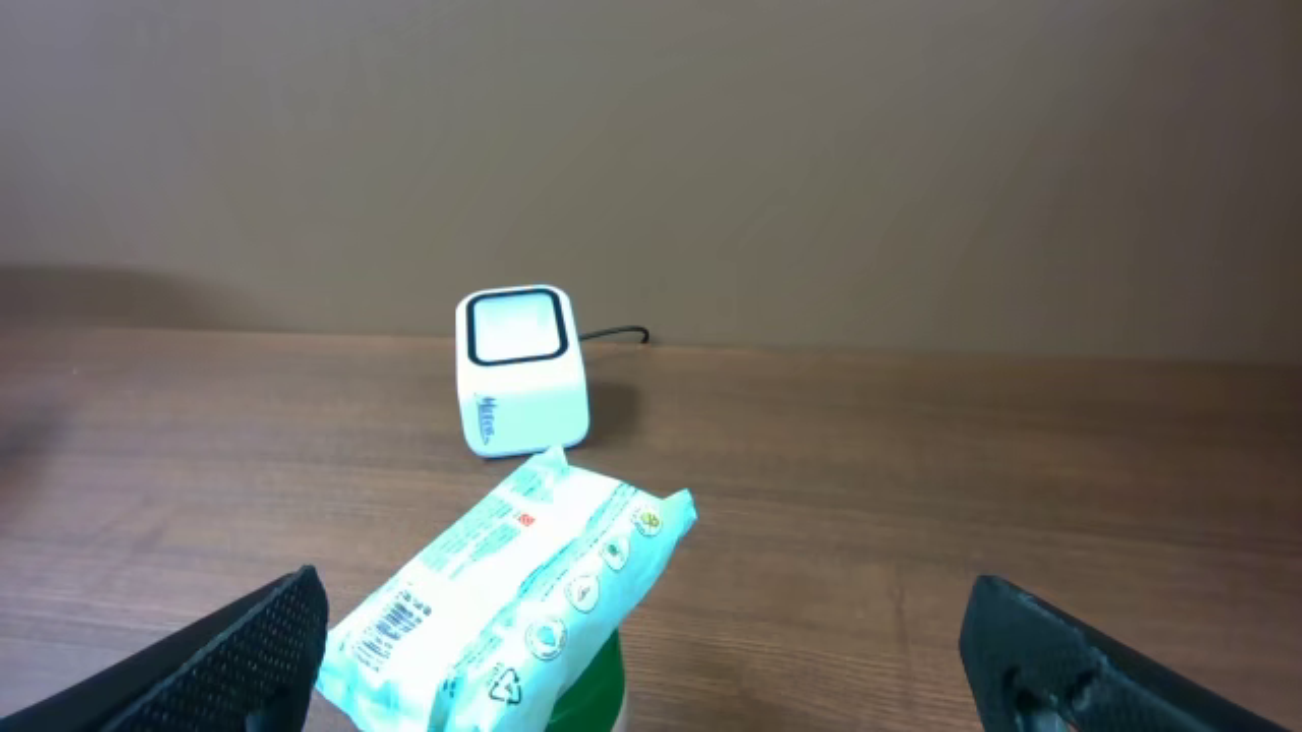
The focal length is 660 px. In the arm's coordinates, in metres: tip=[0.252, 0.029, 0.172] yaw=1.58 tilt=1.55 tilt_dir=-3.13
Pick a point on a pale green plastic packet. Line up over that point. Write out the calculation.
Pale green plastic packet: at (472, 639)
Going straight down, the gripper lands: below the picture
Gap right in the picture ≈ -0.051 m
Gap up in the picture ≈ 0.062 m
Picture right, in the arm's axes = (cos(yaw), sin(yaw)) = (cos(1.58), sin(1.58)) = (-0.009, 1.000)
Picture up, in the arm's axes = (-sin(yaw), cos(yaw)) = (-1.000, -0.009)
Move = gap right × picture right + gap up × picture up = -0.051 × (-0.009, 1.000) + 0.062 × (-1.000, -0.009) = (-0.062, -0.052) m
New position = tip + move = (0.252, 0.029) + (-0.062, -0.052) = (0.190, -0.023) m
Distance to move = √((-0.062)² + (-0.052)²) = 0.081 m
Already lined up (within 0.02 m)? 0.081 ≥ 0.02, so no
